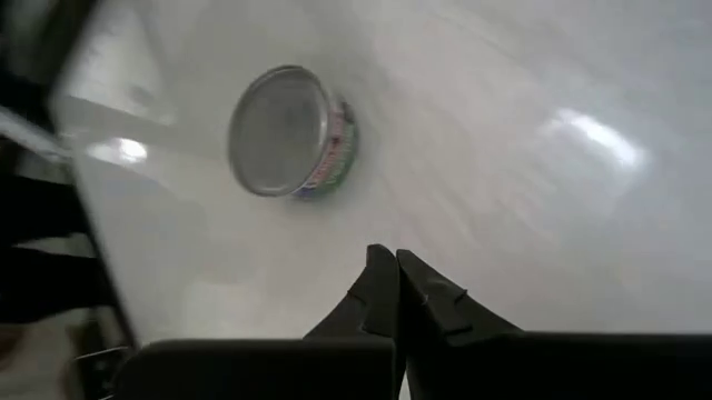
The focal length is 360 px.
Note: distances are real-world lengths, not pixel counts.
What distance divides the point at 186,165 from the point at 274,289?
155 mm

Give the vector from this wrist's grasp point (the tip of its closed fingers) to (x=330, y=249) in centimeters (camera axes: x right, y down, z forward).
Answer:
(-2.9, 1.3, 12.4)

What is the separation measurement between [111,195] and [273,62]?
0.25 m

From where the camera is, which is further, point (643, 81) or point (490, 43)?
point (490, 43)

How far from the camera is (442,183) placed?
20.1 cm

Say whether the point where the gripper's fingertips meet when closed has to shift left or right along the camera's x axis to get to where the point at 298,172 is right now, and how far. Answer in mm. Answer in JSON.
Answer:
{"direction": "left", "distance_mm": 47}

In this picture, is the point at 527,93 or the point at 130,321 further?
the point at 130,321

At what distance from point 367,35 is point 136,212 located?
0.941ft

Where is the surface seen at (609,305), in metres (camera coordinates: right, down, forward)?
(0.108, 0.045, 0.155)

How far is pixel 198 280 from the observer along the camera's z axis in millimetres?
295

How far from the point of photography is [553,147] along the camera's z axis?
174mm

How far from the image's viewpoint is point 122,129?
39.4cm

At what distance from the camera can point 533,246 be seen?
0.17 m

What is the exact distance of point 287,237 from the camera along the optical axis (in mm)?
253

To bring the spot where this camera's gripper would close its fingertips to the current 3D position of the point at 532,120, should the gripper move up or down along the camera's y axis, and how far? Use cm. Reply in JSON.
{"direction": "up", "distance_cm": 5.9}

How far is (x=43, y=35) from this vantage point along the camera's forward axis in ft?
1.56

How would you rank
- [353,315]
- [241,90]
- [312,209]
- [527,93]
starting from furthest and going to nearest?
[241,90] → [312,209] → [527,93] → [353,315]

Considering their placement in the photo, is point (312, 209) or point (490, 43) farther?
point (312, 209)

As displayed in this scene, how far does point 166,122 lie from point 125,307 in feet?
0.60

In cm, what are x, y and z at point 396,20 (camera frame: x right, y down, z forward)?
(2.3, -11.6, 23.0)

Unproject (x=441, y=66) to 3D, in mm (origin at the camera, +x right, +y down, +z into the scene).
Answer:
(48, -79, 210)

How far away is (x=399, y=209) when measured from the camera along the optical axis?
0.21 meters

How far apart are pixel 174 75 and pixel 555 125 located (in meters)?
0.34

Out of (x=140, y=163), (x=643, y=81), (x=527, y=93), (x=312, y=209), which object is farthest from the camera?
(x=140, y=163)

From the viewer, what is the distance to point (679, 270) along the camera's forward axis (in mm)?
144

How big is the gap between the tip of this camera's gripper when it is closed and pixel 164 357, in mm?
80

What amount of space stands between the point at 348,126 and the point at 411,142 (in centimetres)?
4.4
